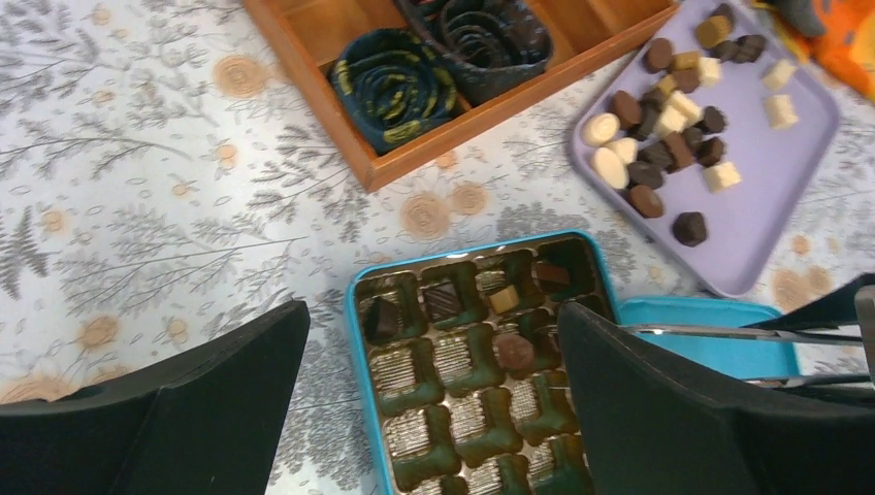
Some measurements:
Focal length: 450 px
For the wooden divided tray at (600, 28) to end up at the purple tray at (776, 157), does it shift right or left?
Right.

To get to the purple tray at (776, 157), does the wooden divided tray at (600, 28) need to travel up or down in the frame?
Down.

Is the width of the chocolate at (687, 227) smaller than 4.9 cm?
Yep.

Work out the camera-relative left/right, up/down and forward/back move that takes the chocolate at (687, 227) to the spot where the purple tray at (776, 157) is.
Right 13.2 cm, then up 7.8 cm, then forward 6.7 cm.

